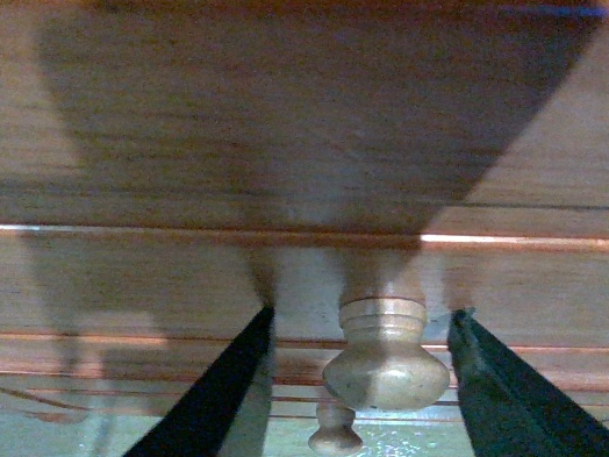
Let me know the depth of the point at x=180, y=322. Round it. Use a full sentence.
The depth of the point at x=180, y=322 is 11 centimetres.

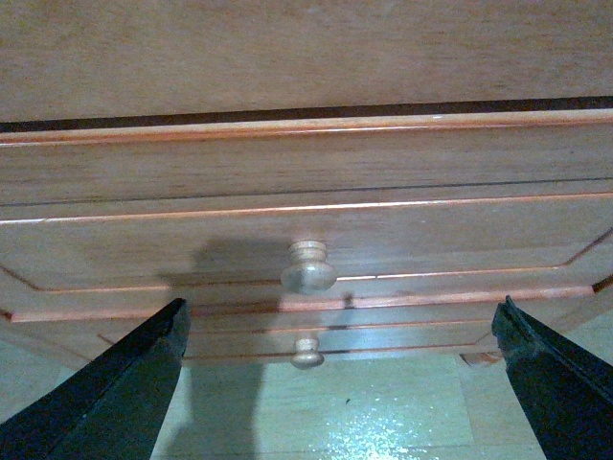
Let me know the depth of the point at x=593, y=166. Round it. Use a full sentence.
The depth of the point at x=593, y=166 is 12 centimetres.

